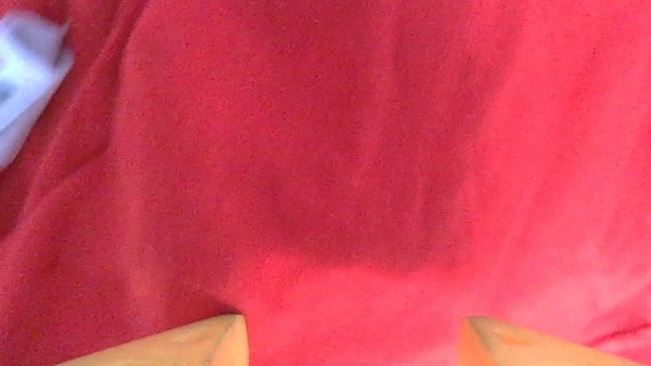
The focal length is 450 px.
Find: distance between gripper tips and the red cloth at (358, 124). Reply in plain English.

I estimate 1.6 inches.

